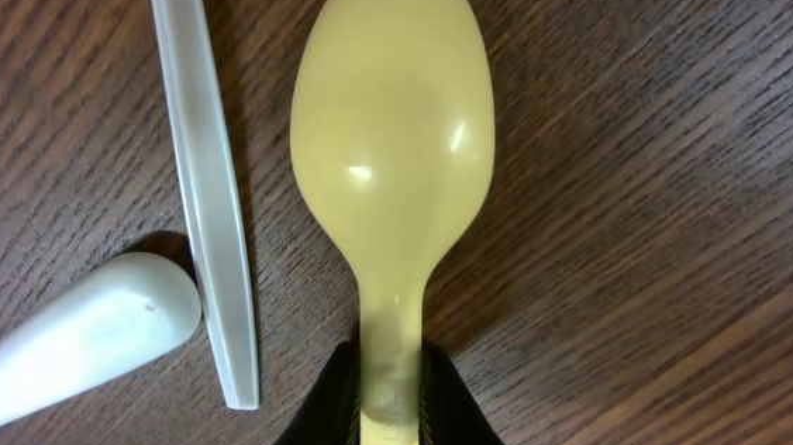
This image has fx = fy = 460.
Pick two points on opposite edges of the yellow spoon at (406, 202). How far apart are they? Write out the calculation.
Actual size ≈ 3.0 cm
Edge pixels: (307, 202), (482, 202)
Size in pixels = 482 - 307 = 175 px
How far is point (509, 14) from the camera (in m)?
0.07
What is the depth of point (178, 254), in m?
0.09
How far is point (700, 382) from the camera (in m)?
0.09
